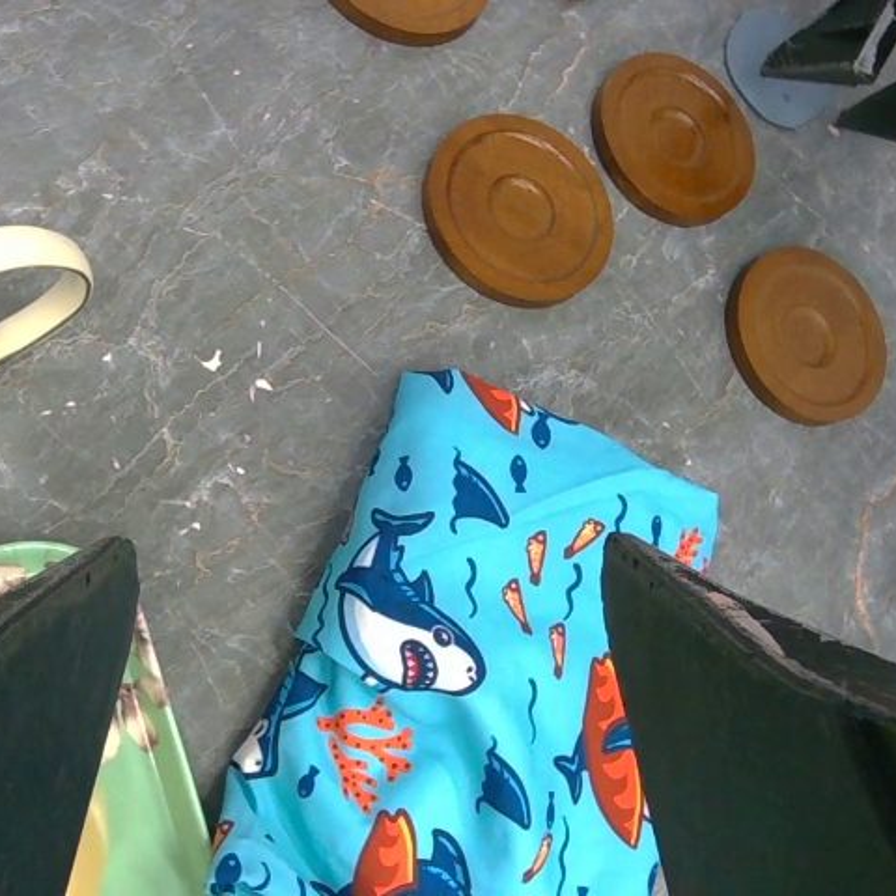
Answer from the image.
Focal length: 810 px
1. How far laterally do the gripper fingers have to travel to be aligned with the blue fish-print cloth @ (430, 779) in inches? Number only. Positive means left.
-1.0
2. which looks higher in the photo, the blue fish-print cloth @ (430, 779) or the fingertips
The fingertips
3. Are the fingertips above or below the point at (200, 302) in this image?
Below
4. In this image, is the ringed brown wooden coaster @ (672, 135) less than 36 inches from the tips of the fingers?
Yep
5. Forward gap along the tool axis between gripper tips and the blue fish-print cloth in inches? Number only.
1.0
